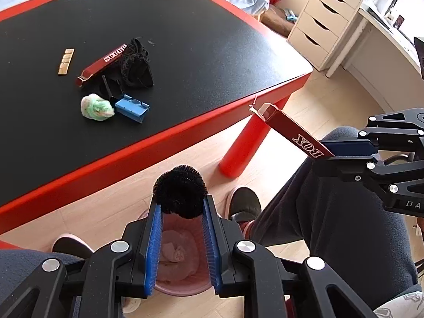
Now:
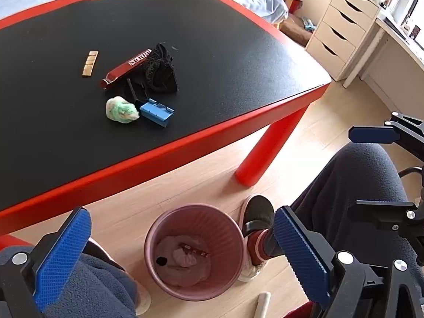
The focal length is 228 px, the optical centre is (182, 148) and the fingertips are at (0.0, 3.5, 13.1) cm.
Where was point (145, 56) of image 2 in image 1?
[120, 51]
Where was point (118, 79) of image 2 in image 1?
[93, 76]
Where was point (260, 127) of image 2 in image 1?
[240, 118]
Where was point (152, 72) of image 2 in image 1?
[127, 68]
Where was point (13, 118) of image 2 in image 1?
out of view
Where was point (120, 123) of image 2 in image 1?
[96, 121]
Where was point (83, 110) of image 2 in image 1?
[60, 109]
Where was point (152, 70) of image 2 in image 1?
[127, 65]
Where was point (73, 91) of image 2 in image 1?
[49, 91]
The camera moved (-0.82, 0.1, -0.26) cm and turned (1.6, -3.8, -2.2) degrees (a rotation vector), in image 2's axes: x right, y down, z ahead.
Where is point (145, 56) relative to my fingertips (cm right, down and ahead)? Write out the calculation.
Same point in image 1: (120, 51)
Lens distortion: too large to triangulate
Depth by eye: about 29.3 cm
Right of the camera: about -5.1 cm
Down from the camera: about -12.6 cm
Offset = (right, down, depth) - fingertips = (-5.1, -12.6, 29.3) - (0.0, 3.5, 13.1) = (-5.1, -16.1, 16.2) cm
Between the fingers? no
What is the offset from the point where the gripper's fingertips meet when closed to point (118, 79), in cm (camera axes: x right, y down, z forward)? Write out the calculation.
Same point in image 1: (93, 76)
Lens distortion: too large to triangulate
Depth by eye: about 26.7 cm
Right of the camera: about -8.0 cm
Down from the camera: about -8.5 cm
Offset = (right, down, depth) - fingertips = (-8.0, -8.5, 26.7) - (0.0, 3.5, 13.1) = (-8.0, -12.0, 13.6) cm
Between the fingers? no
